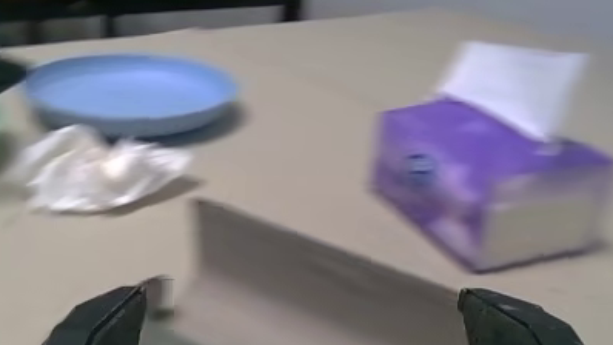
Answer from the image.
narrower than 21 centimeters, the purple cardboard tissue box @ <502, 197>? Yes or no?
yes
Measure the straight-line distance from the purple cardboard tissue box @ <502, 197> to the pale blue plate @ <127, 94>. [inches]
Close to 14.2 inches.
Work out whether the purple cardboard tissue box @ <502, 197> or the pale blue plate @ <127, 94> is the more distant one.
My answer is the pale blue plate.
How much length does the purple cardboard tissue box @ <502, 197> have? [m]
0.146 meters end to end.
